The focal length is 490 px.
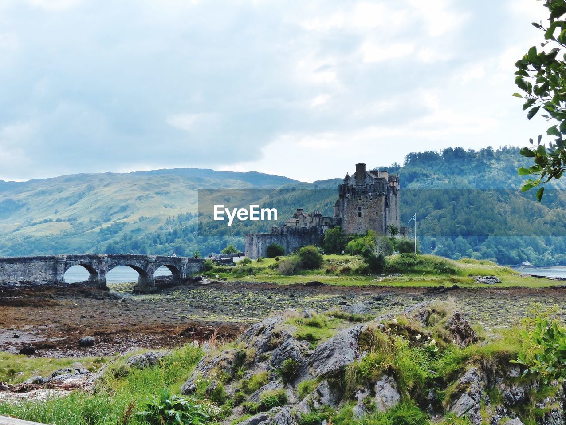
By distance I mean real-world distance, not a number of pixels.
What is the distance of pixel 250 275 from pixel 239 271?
2866mm

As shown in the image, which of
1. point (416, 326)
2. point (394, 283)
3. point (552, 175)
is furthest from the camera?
point (394, 283)

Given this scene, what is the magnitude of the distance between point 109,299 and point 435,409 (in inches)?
1778

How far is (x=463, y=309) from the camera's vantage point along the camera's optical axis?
3165 cm

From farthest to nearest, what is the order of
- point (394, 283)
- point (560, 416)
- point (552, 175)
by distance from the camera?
point (394, 283), point (560, 416), point (552, 175)

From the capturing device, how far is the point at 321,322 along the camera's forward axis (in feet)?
38.6

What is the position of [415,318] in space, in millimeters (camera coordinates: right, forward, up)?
(2921, 10771, -2339)

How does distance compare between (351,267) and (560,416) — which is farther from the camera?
(351,267)

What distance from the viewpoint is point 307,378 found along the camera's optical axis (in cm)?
900

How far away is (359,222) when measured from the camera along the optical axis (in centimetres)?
7518

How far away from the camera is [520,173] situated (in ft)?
16.1

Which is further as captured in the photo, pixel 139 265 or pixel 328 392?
pixel 139 265

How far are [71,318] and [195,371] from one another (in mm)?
25547

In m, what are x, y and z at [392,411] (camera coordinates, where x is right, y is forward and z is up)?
(1.78, 7.91, -3.22)

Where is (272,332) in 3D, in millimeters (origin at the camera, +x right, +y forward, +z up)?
(-228, 10712, -2637)

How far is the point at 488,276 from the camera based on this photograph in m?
53.1

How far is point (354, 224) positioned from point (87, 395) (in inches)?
2673

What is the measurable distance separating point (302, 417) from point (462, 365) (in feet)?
9.79

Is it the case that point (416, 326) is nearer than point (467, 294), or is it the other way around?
point (416, 326)

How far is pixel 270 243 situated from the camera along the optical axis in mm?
78441

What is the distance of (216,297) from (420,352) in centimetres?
4099

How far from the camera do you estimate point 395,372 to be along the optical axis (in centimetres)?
848

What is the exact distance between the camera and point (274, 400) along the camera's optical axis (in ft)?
27.6
